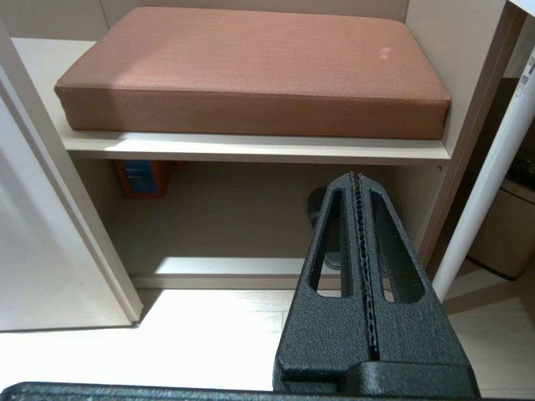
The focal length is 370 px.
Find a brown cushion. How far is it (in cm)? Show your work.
Position in the image: (191, 70)
Edge pixels: (71, 67), (436, 76)
Span in pixels = √((436 - 71)² + (76 - 67)²) = 365 px
True span ≈ 66.0 cm
Distance from the camera = focal length × true span / span in pixels = 370 × 66.0 / 365 = 66.9 cm
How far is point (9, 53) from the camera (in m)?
0.465
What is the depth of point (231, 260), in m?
0.916
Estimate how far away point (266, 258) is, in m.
0.926
